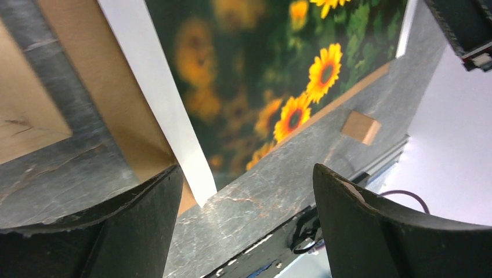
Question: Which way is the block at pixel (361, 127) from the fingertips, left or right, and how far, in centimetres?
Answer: Right: 13.1 cm.

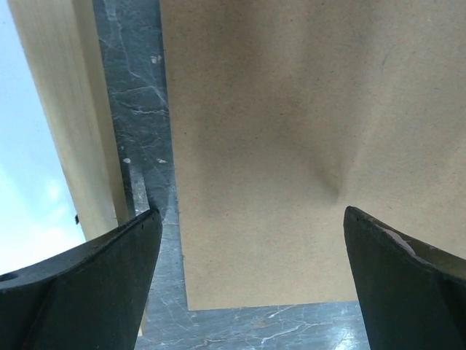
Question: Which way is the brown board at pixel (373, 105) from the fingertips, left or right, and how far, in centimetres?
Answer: Right: 4.8 cm.

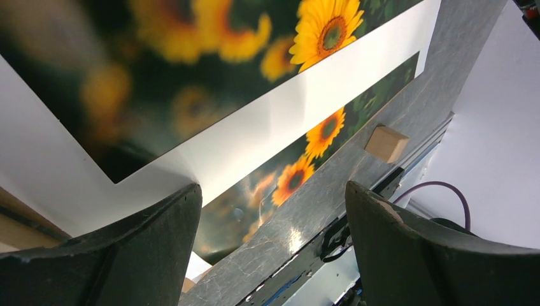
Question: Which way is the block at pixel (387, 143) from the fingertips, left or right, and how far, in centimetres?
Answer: Right: 12.2 cm.

